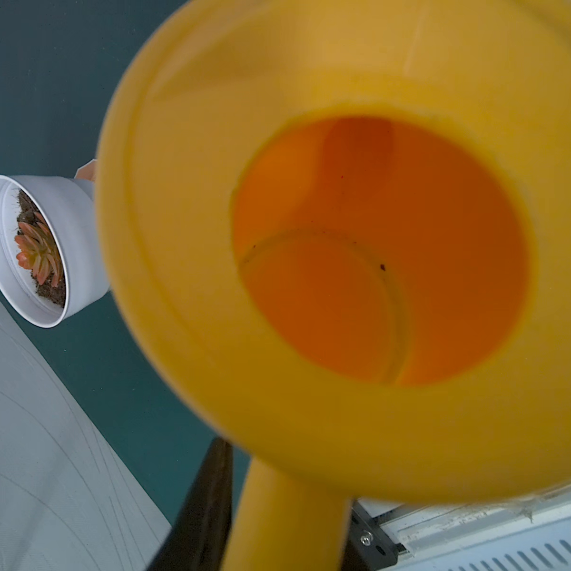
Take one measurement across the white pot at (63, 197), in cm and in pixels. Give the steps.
True size ≈ 12.9 cm
Opposite edges: (30, 175), (54, 325)
Size in pixels = √((54 − 30)² + (325 − 175)²) = 152 px
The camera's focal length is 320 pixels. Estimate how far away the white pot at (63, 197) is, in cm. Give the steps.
Depth = focal length × true size ÷ size in pixels = 320 × 12.9 ÷ 152 = 27.2 cm
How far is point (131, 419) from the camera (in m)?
0.501
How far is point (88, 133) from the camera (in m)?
0.371
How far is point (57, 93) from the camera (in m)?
0.378
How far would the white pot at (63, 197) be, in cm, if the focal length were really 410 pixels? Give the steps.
Depth = focal length × true size ÷ size in pixels = 410 × 12.9 ÷ 152 = 34.8 cm
